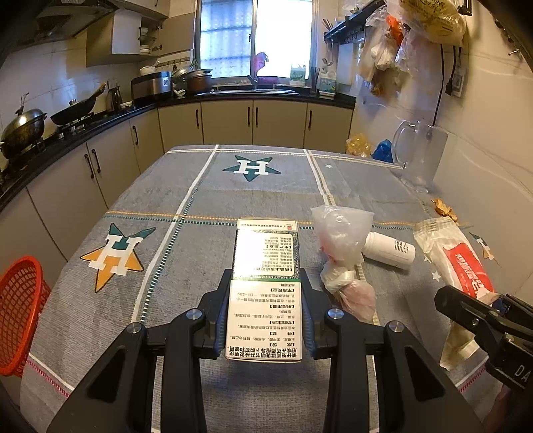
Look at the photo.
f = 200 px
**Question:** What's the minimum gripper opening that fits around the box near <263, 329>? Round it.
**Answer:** It's about 3 cm across.

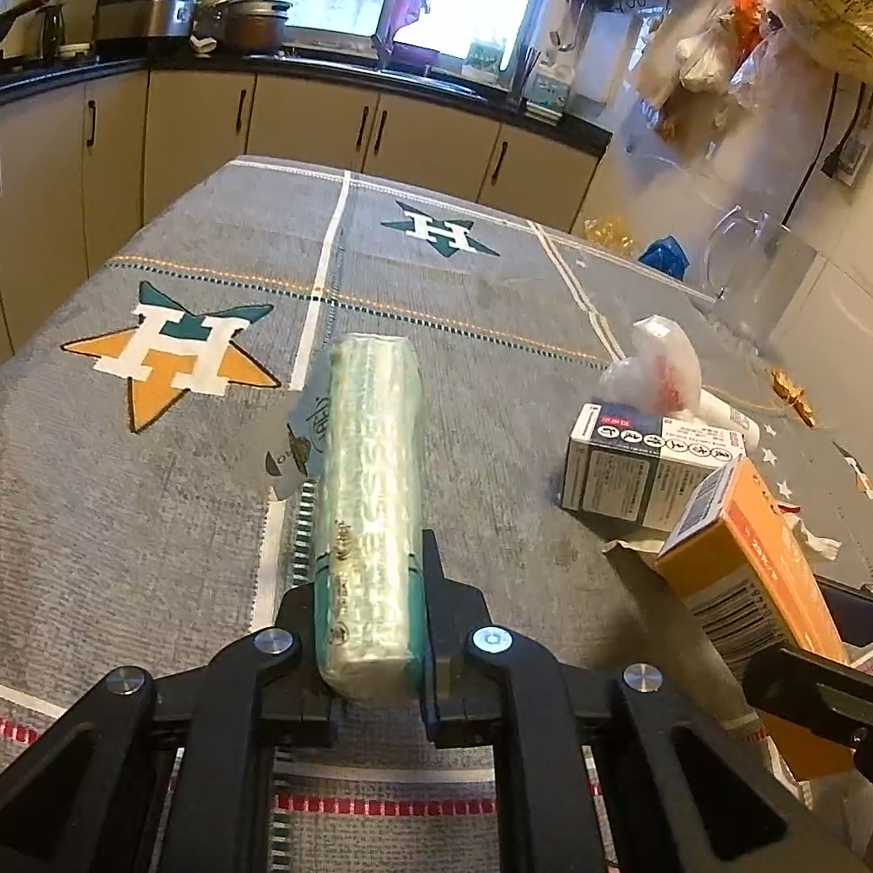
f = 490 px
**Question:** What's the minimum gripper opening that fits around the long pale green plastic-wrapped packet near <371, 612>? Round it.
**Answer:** It's about 2 cm across.

